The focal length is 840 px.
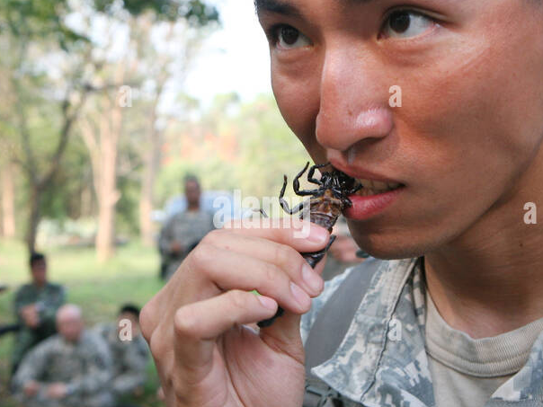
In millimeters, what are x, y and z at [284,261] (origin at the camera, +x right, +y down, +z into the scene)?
(21, 96, 1394)

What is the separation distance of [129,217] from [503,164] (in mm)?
36683

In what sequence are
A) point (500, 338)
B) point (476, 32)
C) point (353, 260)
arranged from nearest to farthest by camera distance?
point (476, 32) < point (500, 338) < point (353, 260)

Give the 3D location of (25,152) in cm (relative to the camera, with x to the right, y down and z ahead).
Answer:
(-621, -128, 2129)

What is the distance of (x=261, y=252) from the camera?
1396 millimetres

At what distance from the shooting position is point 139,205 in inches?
1490

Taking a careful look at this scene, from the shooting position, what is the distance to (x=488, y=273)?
167 centimetres

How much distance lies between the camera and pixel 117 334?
9985mm

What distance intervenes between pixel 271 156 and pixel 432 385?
35499mm

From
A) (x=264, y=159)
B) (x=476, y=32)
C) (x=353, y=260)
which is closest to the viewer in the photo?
(x=476, y=32)

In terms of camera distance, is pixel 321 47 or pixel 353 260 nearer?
pixel 321 47

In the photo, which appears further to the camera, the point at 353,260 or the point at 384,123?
the point at 353,260

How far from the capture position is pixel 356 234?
152 cm

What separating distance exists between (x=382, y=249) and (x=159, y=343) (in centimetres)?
43

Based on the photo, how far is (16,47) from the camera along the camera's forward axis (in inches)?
1009

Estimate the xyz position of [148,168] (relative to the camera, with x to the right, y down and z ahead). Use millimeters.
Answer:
(-5253, -1478, 36105)

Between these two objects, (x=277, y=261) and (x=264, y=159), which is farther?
(x=264, y=159)

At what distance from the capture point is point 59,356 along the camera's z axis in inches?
367

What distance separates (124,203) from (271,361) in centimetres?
3566

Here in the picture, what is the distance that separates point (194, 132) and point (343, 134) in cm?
4610

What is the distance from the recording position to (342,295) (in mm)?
1991

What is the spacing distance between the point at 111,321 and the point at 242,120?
104 feet

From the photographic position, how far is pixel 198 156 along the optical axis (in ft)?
160
